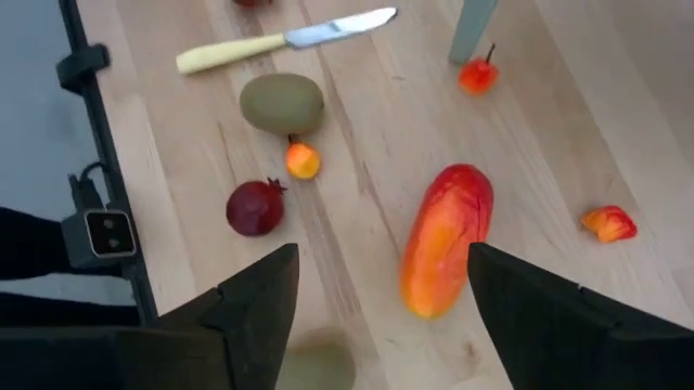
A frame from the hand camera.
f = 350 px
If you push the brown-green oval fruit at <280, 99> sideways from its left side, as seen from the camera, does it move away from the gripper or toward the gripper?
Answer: Toward the gripper
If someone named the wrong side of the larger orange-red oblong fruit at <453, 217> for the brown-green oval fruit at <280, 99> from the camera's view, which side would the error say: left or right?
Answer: Right
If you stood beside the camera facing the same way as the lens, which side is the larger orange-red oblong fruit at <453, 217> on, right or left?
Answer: Right
